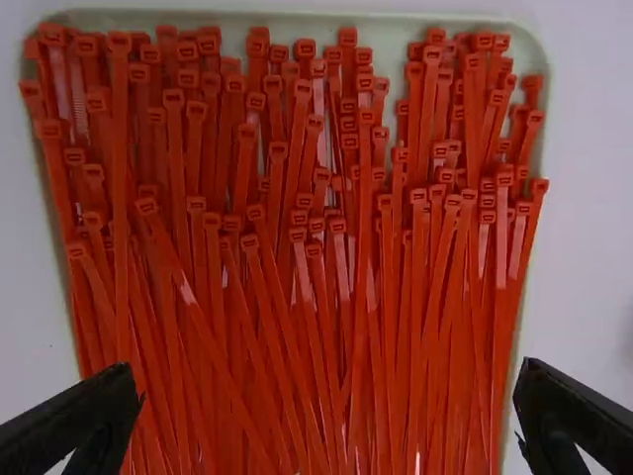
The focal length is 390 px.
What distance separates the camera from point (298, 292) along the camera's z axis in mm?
217

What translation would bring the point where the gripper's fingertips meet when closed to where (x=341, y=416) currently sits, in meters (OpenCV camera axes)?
(0.010, 0.075, 0.146)

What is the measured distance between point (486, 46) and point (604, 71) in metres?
0.09

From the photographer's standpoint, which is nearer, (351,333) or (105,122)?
(105,122)

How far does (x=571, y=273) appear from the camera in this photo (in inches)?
10.16

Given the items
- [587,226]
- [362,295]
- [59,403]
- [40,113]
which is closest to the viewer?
[59,403]

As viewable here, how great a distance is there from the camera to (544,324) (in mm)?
265

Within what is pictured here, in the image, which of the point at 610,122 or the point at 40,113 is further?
the point at 610,122

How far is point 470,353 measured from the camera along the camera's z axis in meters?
0.25

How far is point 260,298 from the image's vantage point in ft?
0.69

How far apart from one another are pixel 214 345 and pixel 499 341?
0.583 feet

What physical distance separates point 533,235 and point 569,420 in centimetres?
17.5

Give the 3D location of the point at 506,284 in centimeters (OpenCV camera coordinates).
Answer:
(11.2, 2.6, 23.6)

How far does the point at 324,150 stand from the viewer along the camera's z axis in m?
0.20

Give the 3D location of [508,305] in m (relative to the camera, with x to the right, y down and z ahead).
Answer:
(0.115, 0.040, 0.241)

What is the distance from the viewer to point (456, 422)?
260 mm

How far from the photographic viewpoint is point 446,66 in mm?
202

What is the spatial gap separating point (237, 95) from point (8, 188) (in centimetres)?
11.9

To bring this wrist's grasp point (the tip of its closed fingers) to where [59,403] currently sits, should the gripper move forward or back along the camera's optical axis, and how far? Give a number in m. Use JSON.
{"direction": "back", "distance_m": 0.024}

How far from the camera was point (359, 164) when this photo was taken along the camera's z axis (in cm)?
20.0

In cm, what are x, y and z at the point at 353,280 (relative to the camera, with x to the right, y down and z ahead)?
(1.6, 2.2, 22.0)

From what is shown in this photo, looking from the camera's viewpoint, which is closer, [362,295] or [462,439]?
[362,295]

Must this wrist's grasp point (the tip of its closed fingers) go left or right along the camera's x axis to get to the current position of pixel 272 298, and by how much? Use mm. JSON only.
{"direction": "left", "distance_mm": 30}

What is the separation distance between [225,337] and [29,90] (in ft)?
0.49

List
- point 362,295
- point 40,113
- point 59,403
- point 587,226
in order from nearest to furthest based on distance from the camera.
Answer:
point 59,403
point 40,113
point 362,295
point 587,226

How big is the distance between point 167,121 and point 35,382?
16.1 cm

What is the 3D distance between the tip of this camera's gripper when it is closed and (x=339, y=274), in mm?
123
